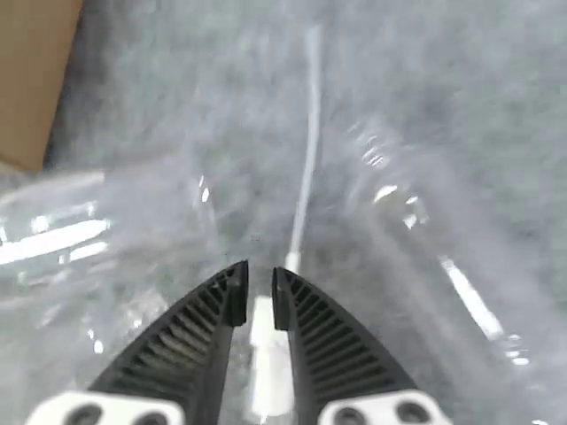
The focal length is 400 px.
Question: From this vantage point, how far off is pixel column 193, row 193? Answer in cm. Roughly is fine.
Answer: 16 centimeters.

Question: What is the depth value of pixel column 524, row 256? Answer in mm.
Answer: 160 millimeters.

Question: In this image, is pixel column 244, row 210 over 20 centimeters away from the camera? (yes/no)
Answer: No.

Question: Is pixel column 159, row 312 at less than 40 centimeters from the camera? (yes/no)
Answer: Yes.

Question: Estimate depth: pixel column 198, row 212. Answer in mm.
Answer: 162 millimeters.

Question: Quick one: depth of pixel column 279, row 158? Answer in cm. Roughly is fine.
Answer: 17 centimeters.

